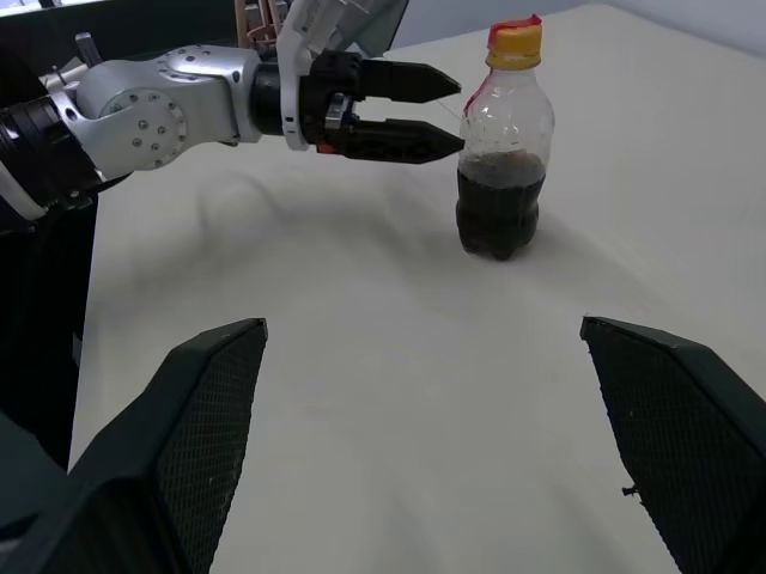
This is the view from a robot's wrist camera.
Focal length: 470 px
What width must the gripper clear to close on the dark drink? Approximately 2.2in
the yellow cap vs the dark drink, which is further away The dark drink
